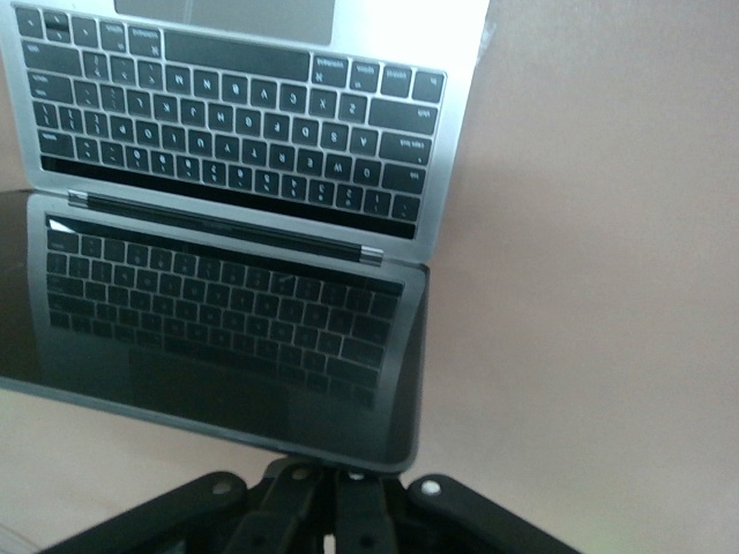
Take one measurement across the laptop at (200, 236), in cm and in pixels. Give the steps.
Physical size ≈ 24.8 cm
Edges: (28, 236), (435, 236)
Apparent size = 435 − 28 = 407 px
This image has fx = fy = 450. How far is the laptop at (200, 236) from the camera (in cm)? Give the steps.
Distance from the camera = focal length × physical size ÷ apparent size = 450 × 24.8 ÷ 407 = 27.4 cm
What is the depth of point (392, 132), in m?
0.272
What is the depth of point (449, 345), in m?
0.335
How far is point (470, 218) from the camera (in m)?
0.295
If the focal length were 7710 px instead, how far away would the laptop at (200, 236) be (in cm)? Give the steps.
Distance from the camera = focal length × physical size ÷ apparent size = 7710 × 24.8 ÷ 407 = 469.8 cm
